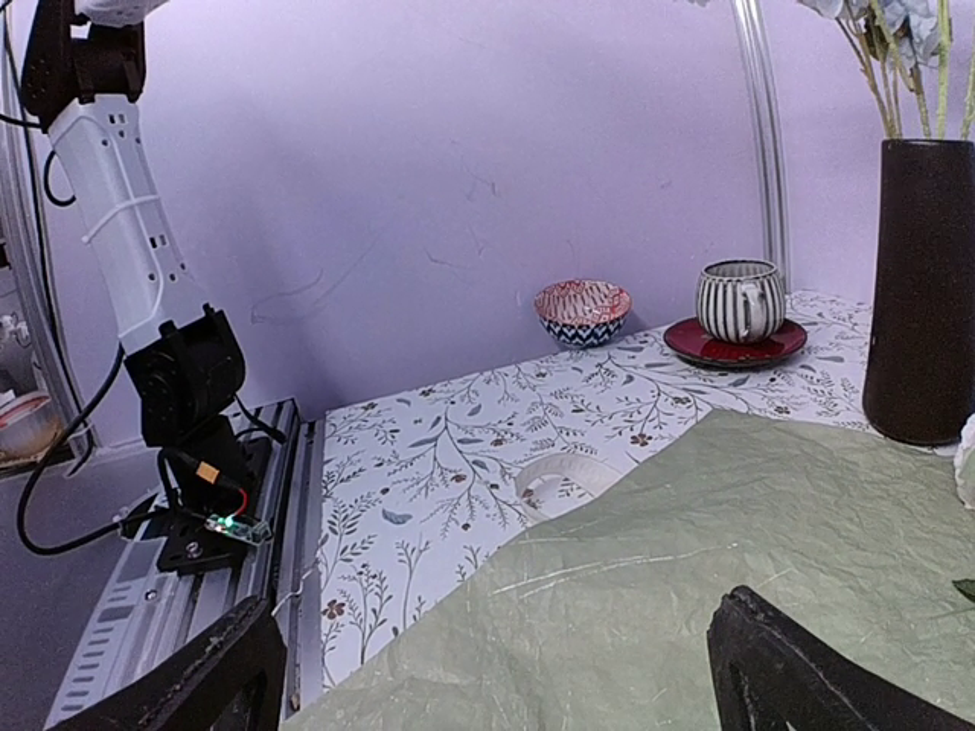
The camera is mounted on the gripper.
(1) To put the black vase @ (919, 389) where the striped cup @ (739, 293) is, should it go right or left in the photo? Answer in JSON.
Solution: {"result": "left"}
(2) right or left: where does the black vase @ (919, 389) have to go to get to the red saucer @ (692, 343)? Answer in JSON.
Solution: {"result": "left"}
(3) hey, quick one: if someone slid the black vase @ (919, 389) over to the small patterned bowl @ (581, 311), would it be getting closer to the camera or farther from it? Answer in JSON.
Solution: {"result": "farther"}
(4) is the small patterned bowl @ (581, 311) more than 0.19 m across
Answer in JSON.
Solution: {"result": false}
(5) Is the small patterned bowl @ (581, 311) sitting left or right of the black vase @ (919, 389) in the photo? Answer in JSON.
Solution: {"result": "left"}
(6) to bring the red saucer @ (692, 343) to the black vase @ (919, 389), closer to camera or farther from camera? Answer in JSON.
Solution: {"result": "closer"}
